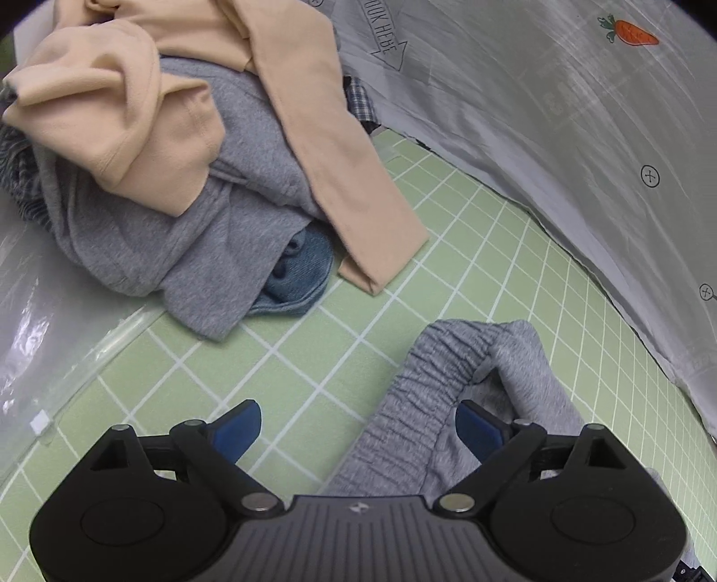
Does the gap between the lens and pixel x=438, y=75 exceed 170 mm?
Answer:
yes
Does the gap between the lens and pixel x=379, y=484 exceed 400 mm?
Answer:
no
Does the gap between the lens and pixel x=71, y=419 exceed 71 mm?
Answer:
yes
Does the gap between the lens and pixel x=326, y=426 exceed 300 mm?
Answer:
no
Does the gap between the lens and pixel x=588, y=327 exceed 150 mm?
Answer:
yes
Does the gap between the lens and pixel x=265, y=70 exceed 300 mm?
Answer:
no
